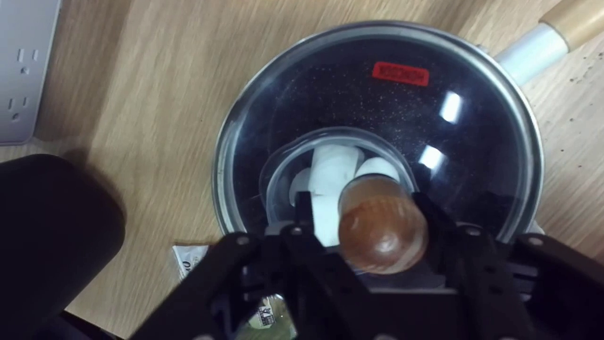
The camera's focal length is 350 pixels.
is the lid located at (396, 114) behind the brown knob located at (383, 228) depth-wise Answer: yep
